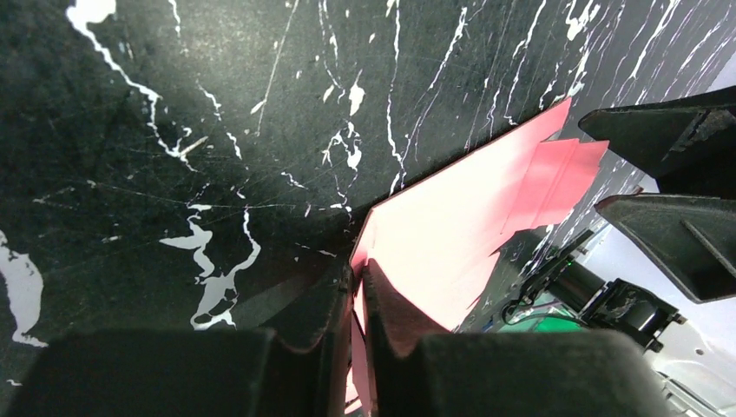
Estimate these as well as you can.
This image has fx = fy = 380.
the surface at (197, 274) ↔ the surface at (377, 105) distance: 3.0 inches
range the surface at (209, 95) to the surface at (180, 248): 1.7 inches
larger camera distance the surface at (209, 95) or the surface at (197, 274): The surface at (197, 274)
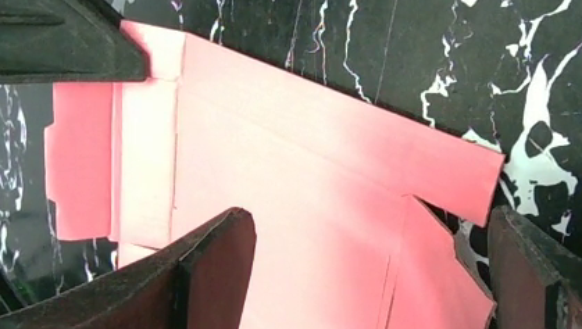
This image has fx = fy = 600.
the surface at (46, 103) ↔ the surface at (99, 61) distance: 5.7 inches
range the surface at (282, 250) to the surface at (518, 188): 4.0 inches
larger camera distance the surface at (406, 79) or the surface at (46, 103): The surface at (46, 103)
